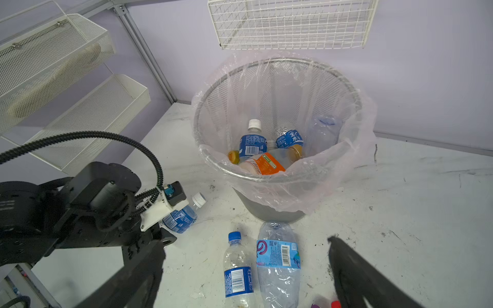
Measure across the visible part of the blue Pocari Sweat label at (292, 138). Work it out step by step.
True size ~ 6.0 cm
Opposite edges: (276, 140), (301, 137)
Apparent size = sqrt((301 - 276)**2 + (140 - 137)**2) = 25 px
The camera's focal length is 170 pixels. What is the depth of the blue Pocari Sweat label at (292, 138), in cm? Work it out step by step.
Depth = focal length * true size / apparent size = 170 * 6.0 / 25 = 40.8 cm
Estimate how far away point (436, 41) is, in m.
0.352
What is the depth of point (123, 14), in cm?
60.4
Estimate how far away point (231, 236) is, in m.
0.408
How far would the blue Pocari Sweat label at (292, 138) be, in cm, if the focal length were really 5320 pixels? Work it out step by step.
Depth = focal length * true size / apparent size = 5320 * 6.0 / 25 = 1276.8 cm
